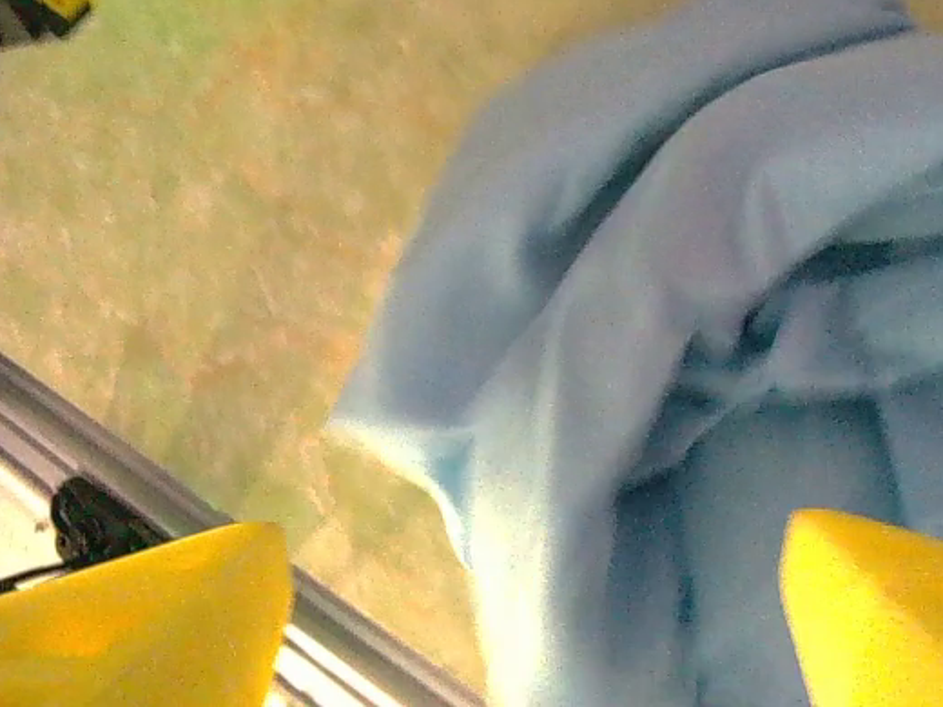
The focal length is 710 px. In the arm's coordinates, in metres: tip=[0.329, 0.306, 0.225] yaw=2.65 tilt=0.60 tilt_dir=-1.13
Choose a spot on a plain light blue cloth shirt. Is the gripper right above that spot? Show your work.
Plain light blue cloth shirt: at (755, 263)
Going straight down, the gripper lands at: (769, 338)
Error right in the picture ~ 0.000 m
Error up in the picture ~ 0.026 m
Picture right, in the arm's axes = (cos(yaw), sin(yaw)) = (cos(2.65), sin(2.65)) = (-0.882, 0.472)
Picture up, in the arm's axes = (-sin(yaw), cos(yaw)) = (-0.472, -0.882)
Move = error right * picture right + error up * picture up = 0.000 * (-0.882, 0.472) + 0.026 * (-0.472, -0.882) = (-0.012, -0.023) m
Target = tip + move = (0.329, 0.306) + (-0.012, -0.023) = (0.317, 0.283) m
Distance to move = sqrt((-0.012)**2 + (-0.023)**2) = 0.026 m
Lined up (within 0.02 m)? 0.026 >= 0.02, so no
